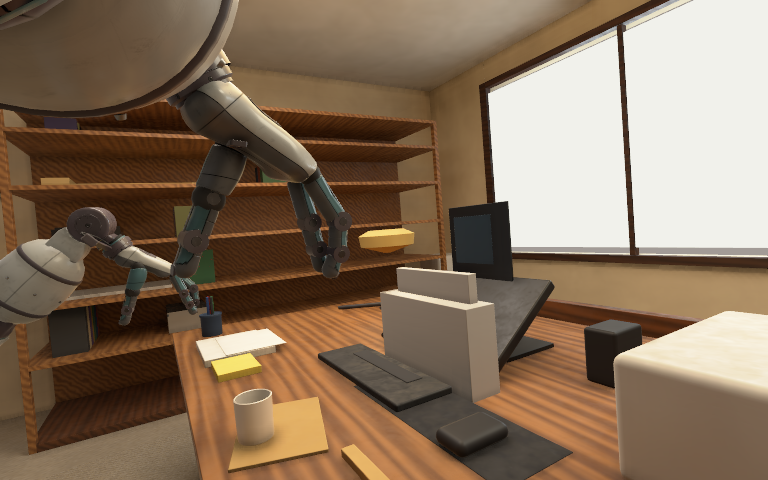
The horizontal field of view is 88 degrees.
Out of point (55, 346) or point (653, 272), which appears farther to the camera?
point (653, 272)

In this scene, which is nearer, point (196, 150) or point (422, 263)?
point (196, 150)

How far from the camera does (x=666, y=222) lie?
276.2 cm

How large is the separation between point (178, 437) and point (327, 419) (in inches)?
80.03

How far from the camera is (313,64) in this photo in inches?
153.06

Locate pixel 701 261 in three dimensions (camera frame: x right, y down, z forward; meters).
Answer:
(2.071, 0.140, 2.587)

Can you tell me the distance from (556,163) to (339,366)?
293.3 centimetres

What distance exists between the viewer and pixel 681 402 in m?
0.582

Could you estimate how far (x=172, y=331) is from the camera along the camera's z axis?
3.024m

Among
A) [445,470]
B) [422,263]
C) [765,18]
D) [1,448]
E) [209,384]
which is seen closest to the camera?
[445,470]

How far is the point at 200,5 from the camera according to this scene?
0.468 feet

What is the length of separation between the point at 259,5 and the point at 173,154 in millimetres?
1386

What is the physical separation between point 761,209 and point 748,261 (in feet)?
1.030

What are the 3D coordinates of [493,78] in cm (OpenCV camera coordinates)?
(109.7, -161.7, 397.2)

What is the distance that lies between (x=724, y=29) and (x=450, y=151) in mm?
2629

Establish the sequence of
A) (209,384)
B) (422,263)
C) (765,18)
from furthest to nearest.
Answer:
1. (422,263)
2. (765,18)
3. (209,384)

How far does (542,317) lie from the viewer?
1799 millimetres

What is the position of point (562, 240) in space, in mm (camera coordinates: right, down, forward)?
(1564, 4, 3476)

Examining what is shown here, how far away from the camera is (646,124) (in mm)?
2820

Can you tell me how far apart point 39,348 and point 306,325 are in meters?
2.516

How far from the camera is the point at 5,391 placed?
2946mm

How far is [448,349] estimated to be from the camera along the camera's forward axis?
107.3cm

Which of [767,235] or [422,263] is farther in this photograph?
[422,263]
